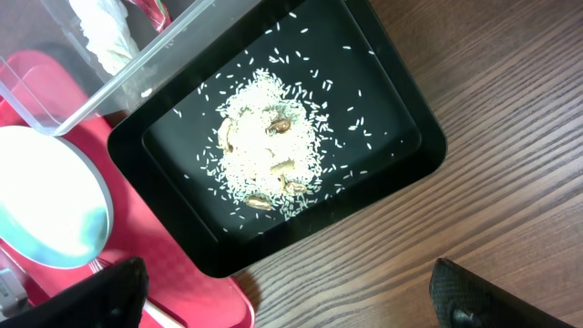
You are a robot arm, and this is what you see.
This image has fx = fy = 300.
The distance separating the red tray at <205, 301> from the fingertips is 331 mm.
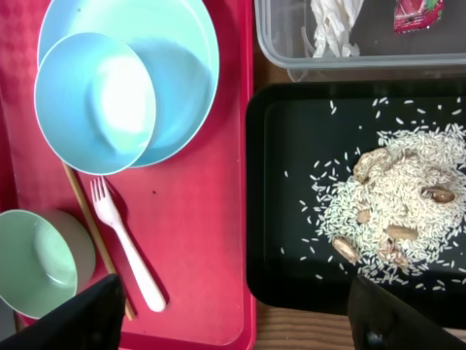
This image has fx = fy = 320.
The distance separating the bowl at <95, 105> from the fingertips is 280 mm.
